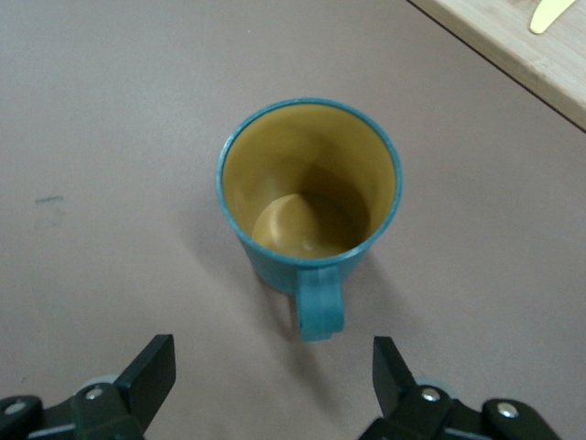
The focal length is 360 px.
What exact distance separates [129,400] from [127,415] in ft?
0.089

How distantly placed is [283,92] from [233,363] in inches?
8.36

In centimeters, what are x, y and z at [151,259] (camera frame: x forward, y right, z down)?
(24.1, -9.8, 2.4)

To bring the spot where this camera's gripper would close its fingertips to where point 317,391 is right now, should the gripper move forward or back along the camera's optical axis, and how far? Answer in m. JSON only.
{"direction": "forward", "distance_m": 0.047}

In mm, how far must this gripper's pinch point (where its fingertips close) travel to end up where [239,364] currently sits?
62

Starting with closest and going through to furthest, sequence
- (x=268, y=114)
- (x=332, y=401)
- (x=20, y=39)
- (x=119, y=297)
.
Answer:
(x=268, y=114)
(x=332, y=401)
(x=119, y=297)
(x=20, y=39)

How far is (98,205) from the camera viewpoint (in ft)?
0.838

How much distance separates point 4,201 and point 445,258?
31.8 centimetres

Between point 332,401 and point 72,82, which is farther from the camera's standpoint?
point 72,82

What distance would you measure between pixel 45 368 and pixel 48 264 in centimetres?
6.7

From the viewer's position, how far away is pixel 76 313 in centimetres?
22.7

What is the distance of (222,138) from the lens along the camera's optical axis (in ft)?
0.911

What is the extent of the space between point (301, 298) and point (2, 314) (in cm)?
20.8

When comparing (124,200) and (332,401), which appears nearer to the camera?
(332,401)

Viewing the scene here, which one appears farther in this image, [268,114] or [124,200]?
[124,200]

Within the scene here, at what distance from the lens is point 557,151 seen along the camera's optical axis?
275 mm

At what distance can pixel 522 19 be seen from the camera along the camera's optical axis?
306 millimetres

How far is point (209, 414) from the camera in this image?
0.206m

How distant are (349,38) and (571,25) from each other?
7.42 inches

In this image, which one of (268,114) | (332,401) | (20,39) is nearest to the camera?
(268,114)

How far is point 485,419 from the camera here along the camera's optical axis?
0.097m

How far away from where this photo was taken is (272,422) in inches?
8.06

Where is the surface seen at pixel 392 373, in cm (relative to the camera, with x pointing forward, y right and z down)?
(12.0, 3.3, 5.1)

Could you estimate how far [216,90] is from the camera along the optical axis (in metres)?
0.296

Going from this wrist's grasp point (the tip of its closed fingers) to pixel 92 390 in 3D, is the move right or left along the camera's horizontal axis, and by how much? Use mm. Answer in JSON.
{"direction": "left", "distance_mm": 50}

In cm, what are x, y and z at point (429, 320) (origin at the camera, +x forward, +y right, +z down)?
(22.7, 8.6, 6.2)

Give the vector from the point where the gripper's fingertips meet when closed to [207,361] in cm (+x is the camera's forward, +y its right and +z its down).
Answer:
(5.3, -4.4, 2.2)
